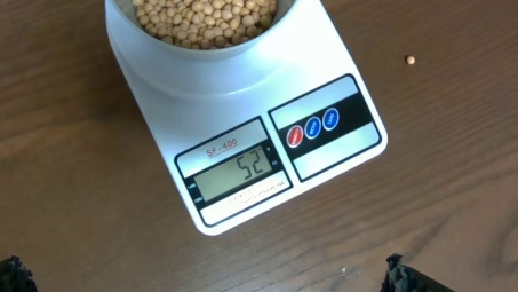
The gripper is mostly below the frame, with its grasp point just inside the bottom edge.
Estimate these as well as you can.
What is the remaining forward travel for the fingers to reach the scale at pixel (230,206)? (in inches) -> 5.7 inches
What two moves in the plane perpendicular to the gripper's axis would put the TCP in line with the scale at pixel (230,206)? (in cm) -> right by 1.4 centimeters, down by 7.3 centimeters
